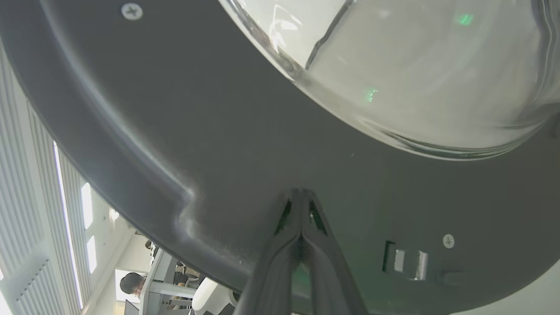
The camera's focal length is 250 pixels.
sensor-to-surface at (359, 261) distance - 100 mm
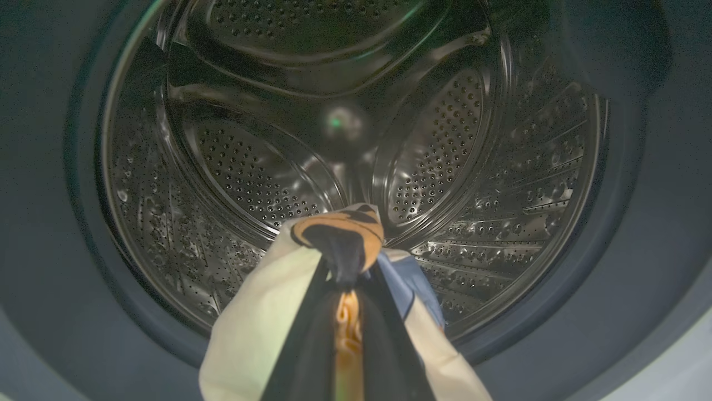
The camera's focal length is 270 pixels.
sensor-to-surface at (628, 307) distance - 131 mm
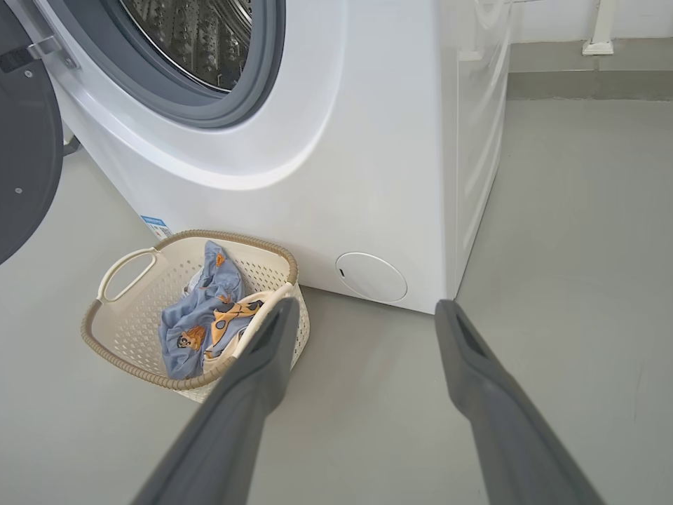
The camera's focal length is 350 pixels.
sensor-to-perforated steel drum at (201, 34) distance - 466 mm
